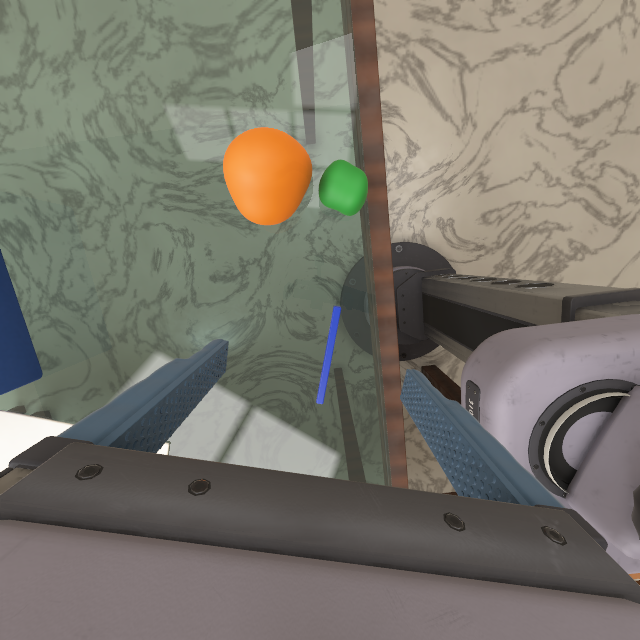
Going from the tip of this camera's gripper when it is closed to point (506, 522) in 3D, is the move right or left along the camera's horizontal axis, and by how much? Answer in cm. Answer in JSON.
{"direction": "right", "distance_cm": 4.7}

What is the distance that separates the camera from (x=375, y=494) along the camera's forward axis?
6.9 cm

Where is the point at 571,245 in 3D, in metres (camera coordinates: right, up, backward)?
(1.002, 0.297, -1.123)

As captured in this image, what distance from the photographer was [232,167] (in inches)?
10.66

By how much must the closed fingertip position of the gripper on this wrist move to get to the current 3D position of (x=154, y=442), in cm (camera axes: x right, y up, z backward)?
(-6.4, -1.3, 9.2)

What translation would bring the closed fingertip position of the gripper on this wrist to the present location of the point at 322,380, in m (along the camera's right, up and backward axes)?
(0.006, -0.053, -0.210)

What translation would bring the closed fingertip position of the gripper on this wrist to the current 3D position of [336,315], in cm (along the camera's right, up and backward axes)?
(2.6, 4.3, -19.0)

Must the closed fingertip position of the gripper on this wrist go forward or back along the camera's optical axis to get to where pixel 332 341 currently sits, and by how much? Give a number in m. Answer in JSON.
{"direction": "forward", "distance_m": 0.198}

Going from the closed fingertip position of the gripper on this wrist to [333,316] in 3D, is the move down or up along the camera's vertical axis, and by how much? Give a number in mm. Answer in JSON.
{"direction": "up", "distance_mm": 41}

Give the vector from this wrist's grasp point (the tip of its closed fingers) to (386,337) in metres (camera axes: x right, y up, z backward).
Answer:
(0.105, 0.010, -0.229)

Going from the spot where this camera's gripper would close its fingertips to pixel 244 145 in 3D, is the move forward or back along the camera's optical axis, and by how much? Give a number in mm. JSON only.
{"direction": "forward", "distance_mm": 62}

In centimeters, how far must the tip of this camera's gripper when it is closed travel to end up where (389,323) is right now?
25.1

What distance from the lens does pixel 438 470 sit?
1.33m

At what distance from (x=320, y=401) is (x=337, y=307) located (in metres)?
0.14

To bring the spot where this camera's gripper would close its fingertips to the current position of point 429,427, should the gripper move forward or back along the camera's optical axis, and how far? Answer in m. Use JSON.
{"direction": "back", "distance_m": 0.049}

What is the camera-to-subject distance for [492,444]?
0.12 meters

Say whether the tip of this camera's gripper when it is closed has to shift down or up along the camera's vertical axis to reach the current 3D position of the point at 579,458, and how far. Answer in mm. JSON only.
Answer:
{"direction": "down", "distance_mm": 99}

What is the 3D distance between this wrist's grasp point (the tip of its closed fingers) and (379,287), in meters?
0.25
